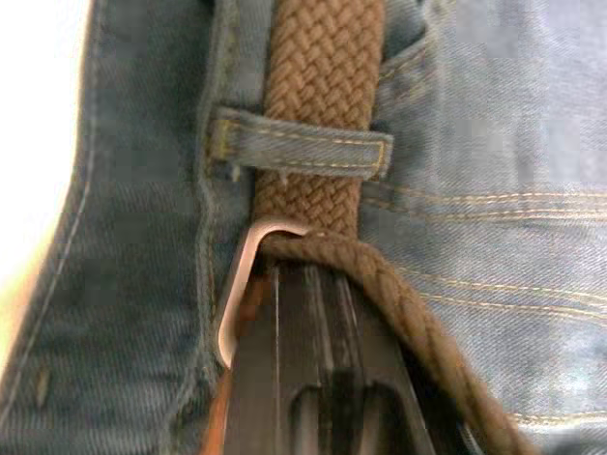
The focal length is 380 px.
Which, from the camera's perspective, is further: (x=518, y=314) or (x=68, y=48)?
(x=518, y=314)

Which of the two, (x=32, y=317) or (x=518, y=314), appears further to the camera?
(x=518, y=314)

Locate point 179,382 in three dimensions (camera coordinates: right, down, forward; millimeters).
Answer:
(-30, 38, 93)

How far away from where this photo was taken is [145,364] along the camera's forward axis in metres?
0.091

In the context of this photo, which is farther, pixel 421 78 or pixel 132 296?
pixel 421 78

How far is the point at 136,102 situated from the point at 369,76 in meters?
0.058

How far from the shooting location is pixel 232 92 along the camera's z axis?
0.089 metres

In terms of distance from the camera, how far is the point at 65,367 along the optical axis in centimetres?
8.7

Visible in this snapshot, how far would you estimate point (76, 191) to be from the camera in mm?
86

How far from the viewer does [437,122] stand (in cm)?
11.8

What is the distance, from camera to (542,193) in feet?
0.433

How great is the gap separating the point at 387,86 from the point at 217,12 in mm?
49

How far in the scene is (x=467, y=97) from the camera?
122 millimetres

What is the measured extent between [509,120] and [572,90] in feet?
0.112

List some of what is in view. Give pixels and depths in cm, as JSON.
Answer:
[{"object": "buckle", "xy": [239, 278], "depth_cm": 8.7}]

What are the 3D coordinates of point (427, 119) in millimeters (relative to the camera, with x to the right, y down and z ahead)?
(38, -33, 116)

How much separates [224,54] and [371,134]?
0.136 ft

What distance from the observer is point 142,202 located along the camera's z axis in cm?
9.0
